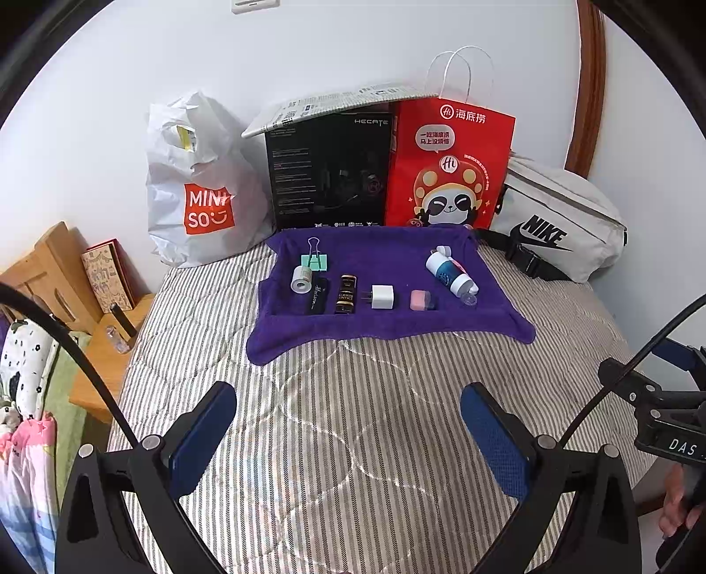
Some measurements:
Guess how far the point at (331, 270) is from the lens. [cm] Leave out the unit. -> 43.0
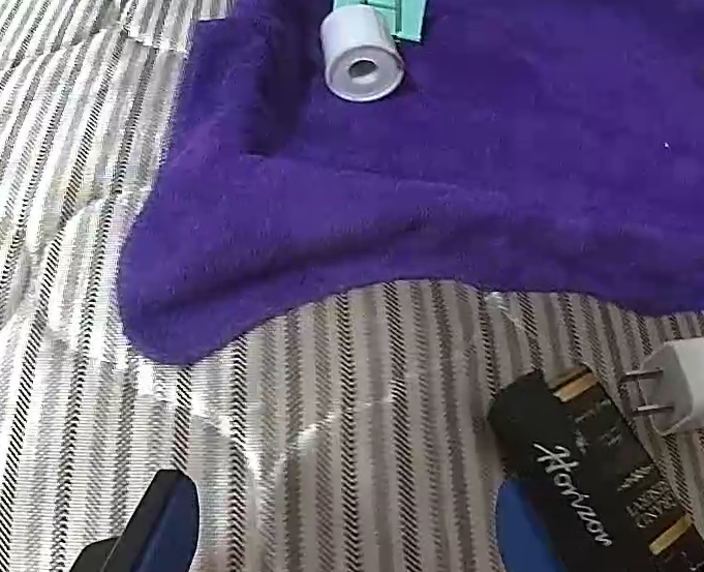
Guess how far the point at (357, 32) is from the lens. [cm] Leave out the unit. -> 22.9
